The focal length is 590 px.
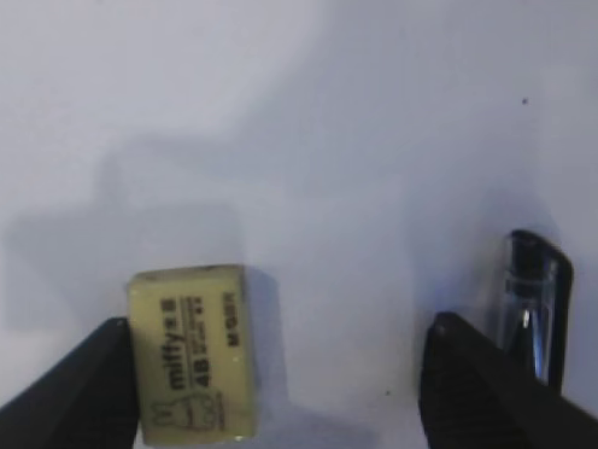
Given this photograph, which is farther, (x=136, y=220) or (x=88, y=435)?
(x=136, y=220)

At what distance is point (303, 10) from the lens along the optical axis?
0.110 metres

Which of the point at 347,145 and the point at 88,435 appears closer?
the point at 88,435

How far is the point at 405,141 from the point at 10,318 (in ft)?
0.288

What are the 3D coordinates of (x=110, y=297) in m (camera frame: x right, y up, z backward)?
(-0.039, -0.015, -0.121)

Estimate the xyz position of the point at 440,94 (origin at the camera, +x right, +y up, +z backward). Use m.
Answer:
(0.027, 0.025, -0.113)

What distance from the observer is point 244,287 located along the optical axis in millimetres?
117

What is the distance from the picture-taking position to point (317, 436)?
12.6cm

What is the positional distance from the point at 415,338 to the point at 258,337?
32 millimetres

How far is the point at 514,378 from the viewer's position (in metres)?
0.092

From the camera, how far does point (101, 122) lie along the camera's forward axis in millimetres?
114

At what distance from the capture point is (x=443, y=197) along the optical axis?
0.116 meters

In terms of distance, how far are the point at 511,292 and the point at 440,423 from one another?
2.9cm

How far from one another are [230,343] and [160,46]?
5.7cm

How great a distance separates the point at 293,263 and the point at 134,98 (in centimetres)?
4.5

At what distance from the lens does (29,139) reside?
11.5cm

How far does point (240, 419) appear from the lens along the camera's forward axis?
11.1 cm

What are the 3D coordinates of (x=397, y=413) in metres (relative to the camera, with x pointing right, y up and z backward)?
(0.020, -0.039, -0.125)

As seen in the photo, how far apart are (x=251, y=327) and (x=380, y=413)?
0.032 metres

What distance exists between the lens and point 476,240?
118mm

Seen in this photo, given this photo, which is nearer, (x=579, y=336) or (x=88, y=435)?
(x=88, y=435)
